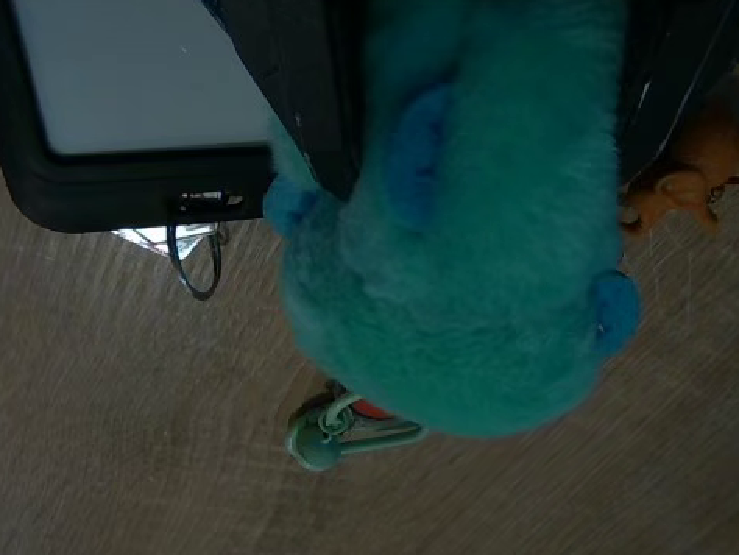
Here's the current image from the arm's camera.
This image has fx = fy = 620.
Kindly provide the distance between pixel column 523, row 239 and pixel column 495, row 462. Report lengths in centimetres. About 16.2 cm apart.
how much deeper in the frame is pixel column 688, row 540 than pixel column 387, row 479
Report lengths in centimetres. The gap is 7.7 cm.
Which sits closer to the camera, pixel column 495, row 462 or pixel column 306, row 134, in this frame? Pixel column 306, row 134, it seems.
Estimate the camera's range to pixel column 340, row 145. Report lengths in centimetres. The camera is 8.0 cm from pixel column 340, row 145.
